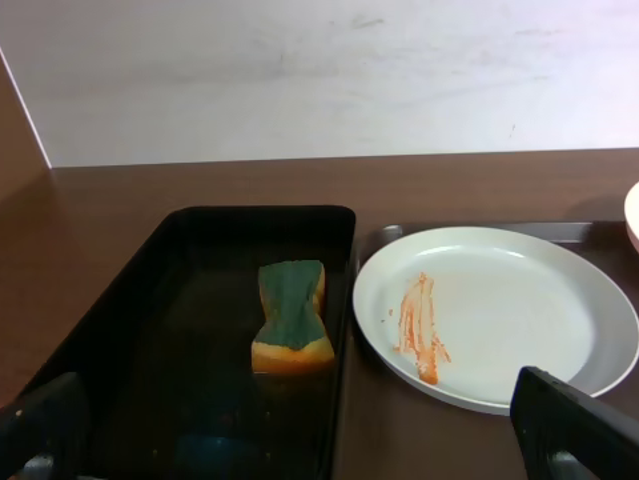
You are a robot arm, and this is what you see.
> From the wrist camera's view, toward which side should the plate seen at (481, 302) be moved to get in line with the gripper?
Left.
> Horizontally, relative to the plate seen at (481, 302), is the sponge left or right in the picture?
Left.
